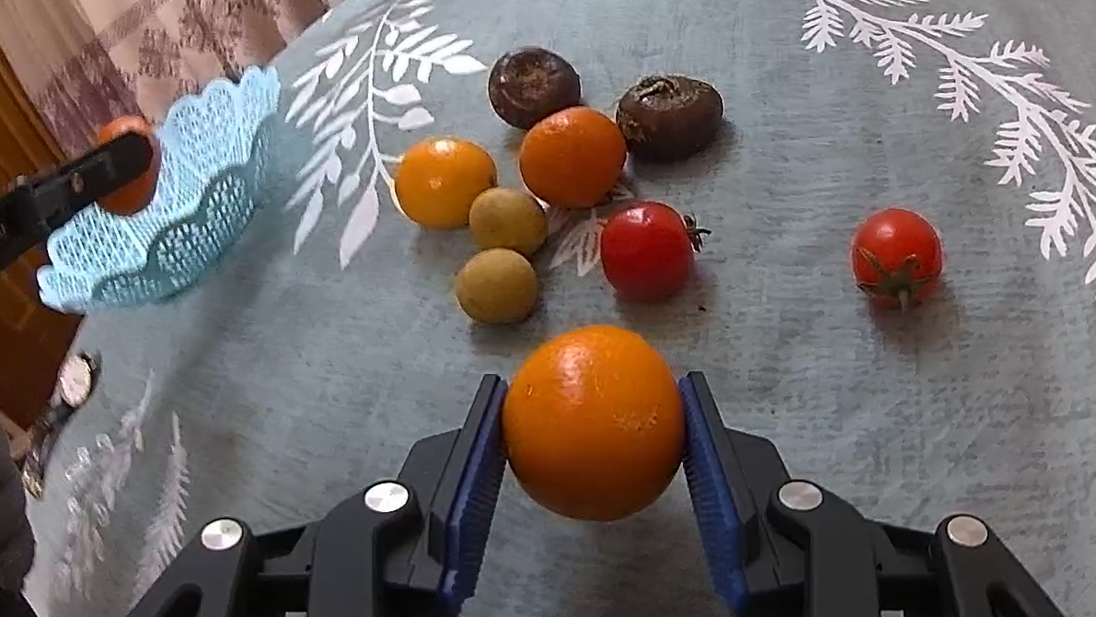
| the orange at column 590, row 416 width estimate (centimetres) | 3.5 |
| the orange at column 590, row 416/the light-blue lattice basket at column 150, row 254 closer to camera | orange |
